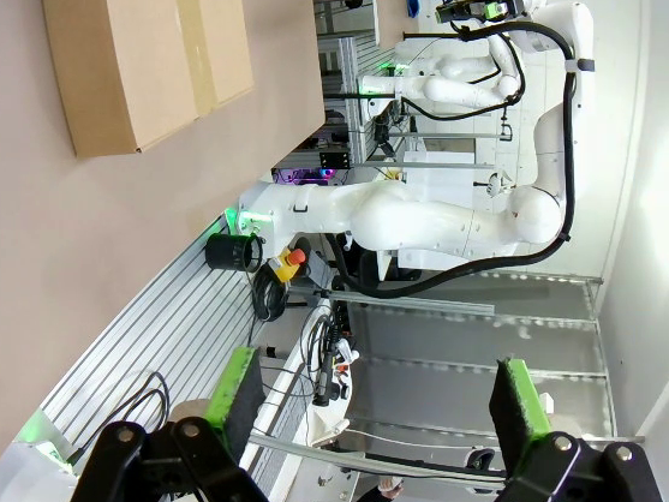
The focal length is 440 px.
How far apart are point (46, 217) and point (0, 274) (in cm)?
8.2

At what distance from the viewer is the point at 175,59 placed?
420 mm

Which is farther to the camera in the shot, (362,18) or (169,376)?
(362,18)

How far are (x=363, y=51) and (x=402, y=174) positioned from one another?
637 mm

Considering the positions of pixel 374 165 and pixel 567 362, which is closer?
pixel 374 165

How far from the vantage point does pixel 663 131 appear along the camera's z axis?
2.298 metres

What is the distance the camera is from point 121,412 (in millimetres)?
676

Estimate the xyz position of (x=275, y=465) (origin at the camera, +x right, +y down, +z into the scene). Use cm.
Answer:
(-15.4, 55.0, 102.2)

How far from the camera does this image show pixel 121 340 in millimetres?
689

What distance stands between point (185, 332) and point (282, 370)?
0.318 m

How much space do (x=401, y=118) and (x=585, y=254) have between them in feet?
7.267

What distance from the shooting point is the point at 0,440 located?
0.323m

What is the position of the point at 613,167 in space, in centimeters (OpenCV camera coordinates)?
(222.9, -67.8, 295.6)

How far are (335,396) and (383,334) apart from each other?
2119 mm

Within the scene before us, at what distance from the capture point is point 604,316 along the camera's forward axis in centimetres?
324.4

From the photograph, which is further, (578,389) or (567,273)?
(567,273)

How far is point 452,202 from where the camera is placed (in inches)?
82.12

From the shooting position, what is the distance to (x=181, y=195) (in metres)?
0.618

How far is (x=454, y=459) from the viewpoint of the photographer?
103.78 inches

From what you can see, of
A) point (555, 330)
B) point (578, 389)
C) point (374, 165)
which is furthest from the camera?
point (555, 330)

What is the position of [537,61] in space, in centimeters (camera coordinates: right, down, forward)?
(145.1, -136.9, 269.9)

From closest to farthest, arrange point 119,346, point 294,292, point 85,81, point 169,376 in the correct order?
point 85,81, point 119,346, point 169,376, point 294,292

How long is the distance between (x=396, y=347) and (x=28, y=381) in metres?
3.193
